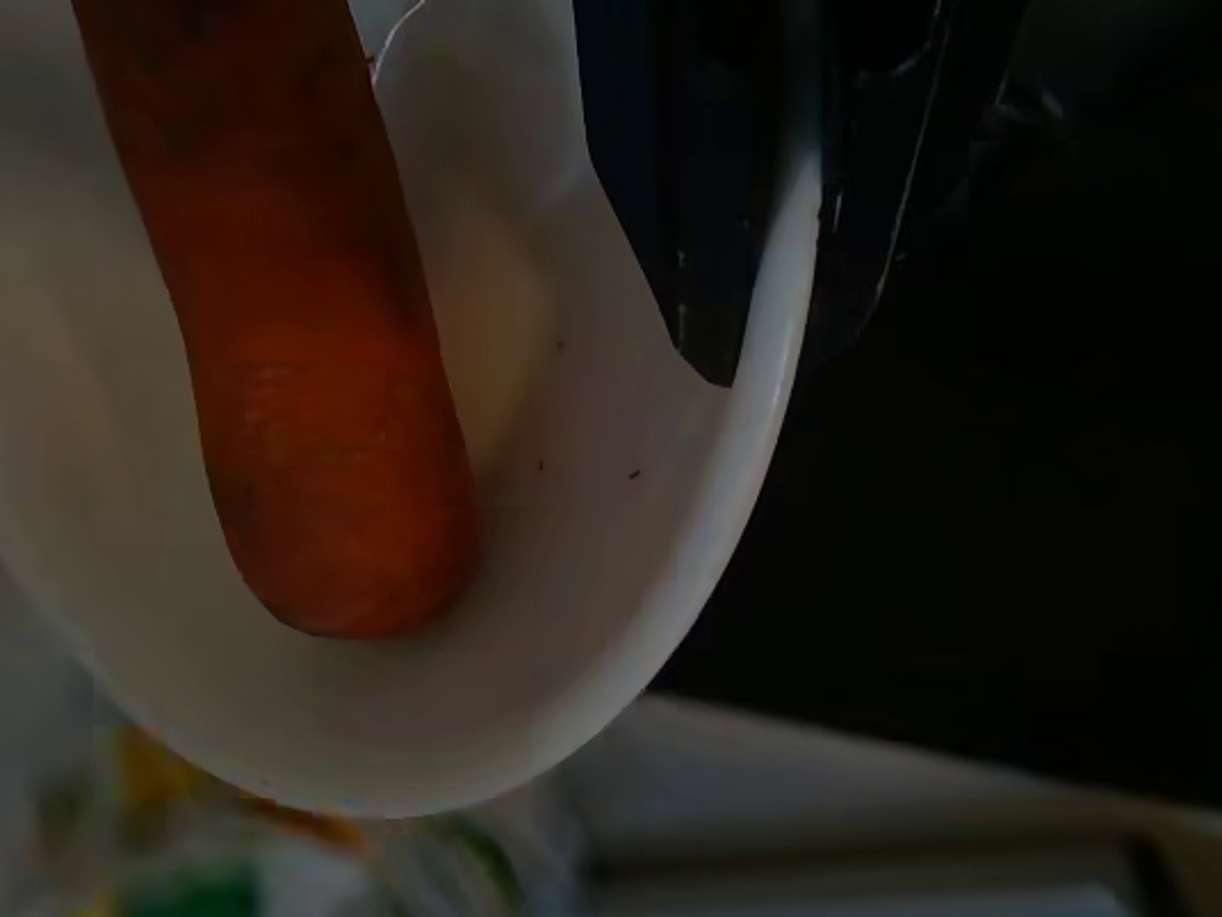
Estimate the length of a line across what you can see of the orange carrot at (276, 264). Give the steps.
Actual span ≈ 2.9 cm
Edge pixels: (169, 295), (412, 225)
Apparent span = √((412 - 169)² + (295 - 225)²) = 253 px
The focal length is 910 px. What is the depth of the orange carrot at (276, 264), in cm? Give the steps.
Distance from the camera = focal length × actual span / apparent span = 910 × 2.9 / 253 = 10.4 cm
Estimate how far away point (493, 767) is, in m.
0.095
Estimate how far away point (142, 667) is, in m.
0.118
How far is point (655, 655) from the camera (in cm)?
8.8
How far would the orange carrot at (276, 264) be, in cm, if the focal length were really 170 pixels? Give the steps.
Distance from the camera = focal length × actual span / apparent span = 170 × 2.9 / 253 = 1.9 cm
